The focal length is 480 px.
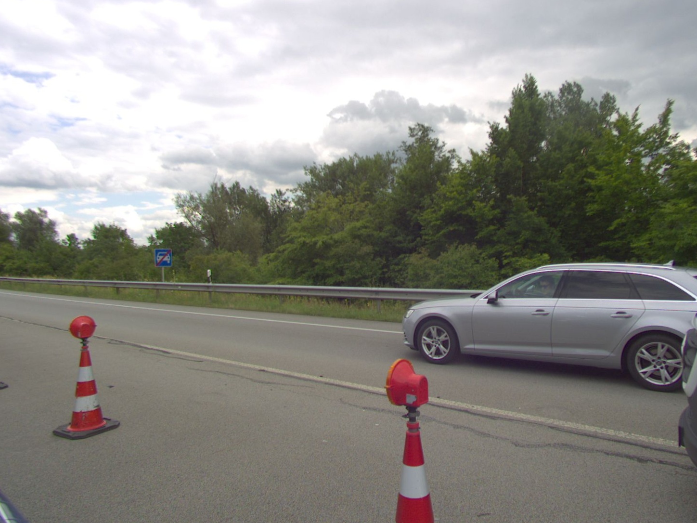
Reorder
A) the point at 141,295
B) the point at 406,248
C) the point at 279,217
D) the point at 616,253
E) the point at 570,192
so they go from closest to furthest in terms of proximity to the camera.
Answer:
the point at 570,192
the point at 616,253
the point at 406,248
the point at 141,295
the point at 279,217

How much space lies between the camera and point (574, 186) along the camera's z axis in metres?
16.2

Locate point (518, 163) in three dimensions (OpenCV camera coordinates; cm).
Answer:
(622, -345, 1722)

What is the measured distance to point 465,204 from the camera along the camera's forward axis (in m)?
16.8

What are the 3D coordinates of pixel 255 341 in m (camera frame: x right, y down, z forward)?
(-1.82, 1.52, 9.54)

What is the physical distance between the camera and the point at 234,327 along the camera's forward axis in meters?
11.7

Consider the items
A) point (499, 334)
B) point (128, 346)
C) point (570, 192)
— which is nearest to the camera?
point (499, 334)

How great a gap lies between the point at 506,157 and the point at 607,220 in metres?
4.30

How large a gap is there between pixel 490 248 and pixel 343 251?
18.4ft

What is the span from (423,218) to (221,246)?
3369cm

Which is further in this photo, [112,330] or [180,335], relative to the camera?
[112,330]

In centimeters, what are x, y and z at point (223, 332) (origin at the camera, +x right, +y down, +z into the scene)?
(-281, 154, 1103)

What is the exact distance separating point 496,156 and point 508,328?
12.7m

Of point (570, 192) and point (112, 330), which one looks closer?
point (112, 330)

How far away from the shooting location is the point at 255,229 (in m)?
51.8

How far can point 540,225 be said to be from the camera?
16.3 metres

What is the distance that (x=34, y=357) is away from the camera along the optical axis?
27.4 ft

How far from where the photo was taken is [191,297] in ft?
70.1

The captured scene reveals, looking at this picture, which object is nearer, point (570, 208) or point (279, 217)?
point (570, 208)

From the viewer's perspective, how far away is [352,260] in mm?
18999

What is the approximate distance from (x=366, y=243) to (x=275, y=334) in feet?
40.1

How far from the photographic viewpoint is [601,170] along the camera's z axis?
59.7 ft

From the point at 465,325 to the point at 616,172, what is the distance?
38.6 feet
